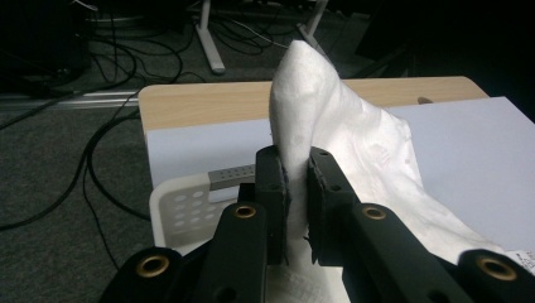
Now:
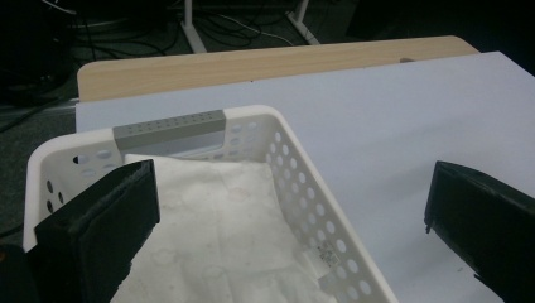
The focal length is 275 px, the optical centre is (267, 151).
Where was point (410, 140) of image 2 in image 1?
[430, 182]
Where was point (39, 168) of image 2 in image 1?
[158, 208]
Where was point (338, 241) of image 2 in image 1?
hidden
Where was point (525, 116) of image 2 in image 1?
[526, 164]
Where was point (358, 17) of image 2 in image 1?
[369, 37]
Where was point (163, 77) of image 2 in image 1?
[213, 105]
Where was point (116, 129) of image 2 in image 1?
[211, 174]
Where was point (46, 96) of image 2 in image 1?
[61, 89]
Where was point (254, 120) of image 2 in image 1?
hidden
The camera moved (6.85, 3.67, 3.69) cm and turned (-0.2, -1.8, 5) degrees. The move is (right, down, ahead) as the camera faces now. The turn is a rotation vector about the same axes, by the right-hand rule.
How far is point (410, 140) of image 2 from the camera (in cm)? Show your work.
Same point in image 1: (430, 182)
Lens distortion: small
Without the rotation = (430, 182) rotated by (0.2, 1.8, -5) degrees = (444, 167)
Disparity in x = 444 - 410 = 34 px
Pixels from centre = 444 - 267 = 177 px
Depth = (focal length * move right - pixels from centre * move ahead) / disparity = (275 * 6.85 - 177 * 3.69) / 34 = (1883.75 - 653.13) / 34 = 1230.62 / 34 = 36.2 cm
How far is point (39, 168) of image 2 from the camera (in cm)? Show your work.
Same point in image 1: (158, 208)
Lens distortion: small
Without the rotation = (158, 208) rotated by (0.2, 1.8, -5) degrees = (173, 215)
Disparity in x = 173 - 39 = 134 px
Pixels from centre = 173 - 267 = -94 px
Depth = (focal length * move right - pixels from centre * move ahead) / disparity = (275 * 6.85 - (-94) * 3.69) / 134 = (1883.75 - (-346.86)) / 134 = 2230.61 / 134 = 16.6 cm
